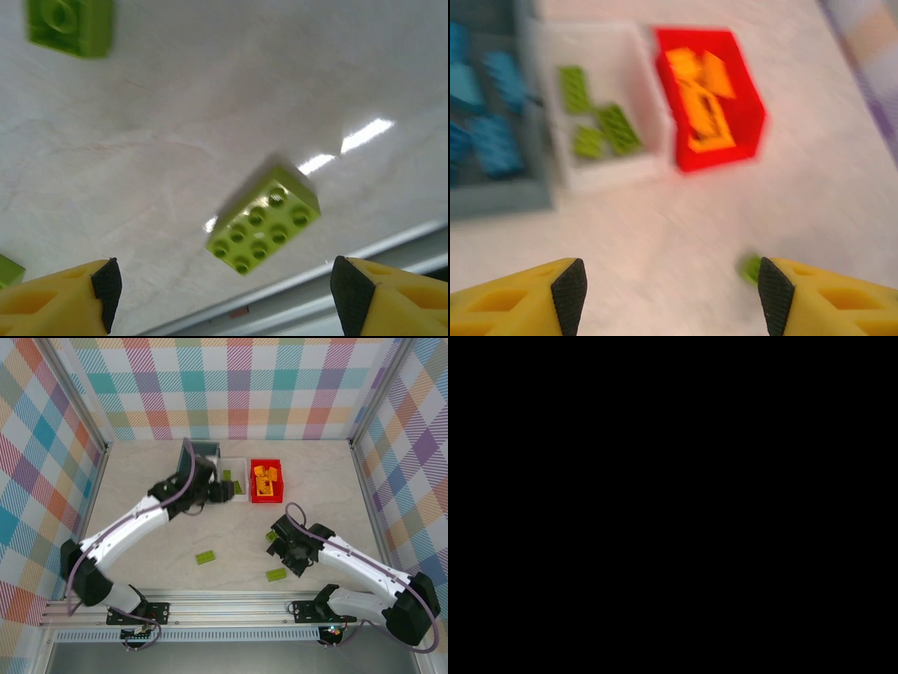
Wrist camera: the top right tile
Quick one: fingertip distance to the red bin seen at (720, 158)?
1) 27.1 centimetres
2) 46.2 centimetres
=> 1) 27.1 centimetres
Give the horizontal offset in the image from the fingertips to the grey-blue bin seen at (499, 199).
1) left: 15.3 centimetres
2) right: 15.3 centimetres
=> 1) left: 15.3 centimetres
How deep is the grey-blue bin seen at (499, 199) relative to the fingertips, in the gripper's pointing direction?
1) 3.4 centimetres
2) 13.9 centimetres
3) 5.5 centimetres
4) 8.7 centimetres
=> 2) 13.9 centimetres
